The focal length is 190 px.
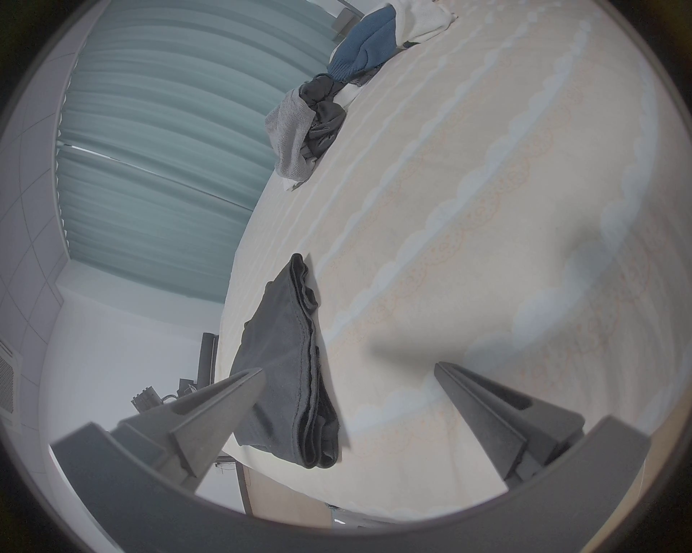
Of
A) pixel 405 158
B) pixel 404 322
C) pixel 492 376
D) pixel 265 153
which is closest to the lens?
pixel 492 376

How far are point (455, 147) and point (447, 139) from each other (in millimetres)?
14

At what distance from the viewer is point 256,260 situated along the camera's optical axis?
21.08 inches

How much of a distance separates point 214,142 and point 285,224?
1422mm

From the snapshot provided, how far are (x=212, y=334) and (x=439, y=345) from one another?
2827mm

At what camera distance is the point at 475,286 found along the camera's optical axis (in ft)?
0.263

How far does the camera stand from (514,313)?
0.063m

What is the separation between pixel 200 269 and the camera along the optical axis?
185.9 cm

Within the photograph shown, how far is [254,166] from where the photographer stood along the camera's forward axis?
1.281m

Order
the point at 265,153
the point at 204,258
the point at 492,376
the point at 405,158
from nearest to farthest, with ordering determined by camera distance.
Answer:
the point at 492,376 → the point at 405,158 → the point at 265,153 → the point at 204,258

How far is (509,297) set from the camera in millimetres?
66

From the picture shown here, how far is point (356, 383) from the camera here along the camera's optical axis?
0.121 meters

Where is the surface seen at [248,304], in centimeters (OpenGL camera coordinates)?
(-26.6, -7.4, -47.2)

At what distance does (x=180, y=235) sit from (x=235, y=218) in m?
0.646

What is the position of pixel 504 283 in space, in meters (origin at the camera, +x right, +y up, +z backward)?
(0.072, -0.003, -0.070)

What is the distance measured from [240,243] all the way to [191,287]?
1.422 metres

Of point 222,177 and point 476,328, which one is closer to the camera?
point 476,328

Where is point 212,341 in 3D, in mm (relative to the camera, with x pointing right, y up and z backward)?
(-1754, -842, -2071)

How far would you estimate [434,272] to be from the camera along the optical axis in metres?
0.100

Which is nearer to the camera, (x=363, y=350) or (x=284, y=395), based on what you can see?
(x=363, y=350)

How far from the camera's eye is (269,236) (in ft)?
1.544

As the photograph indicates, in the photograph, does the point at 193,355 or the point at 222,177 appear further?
the point at 193,355
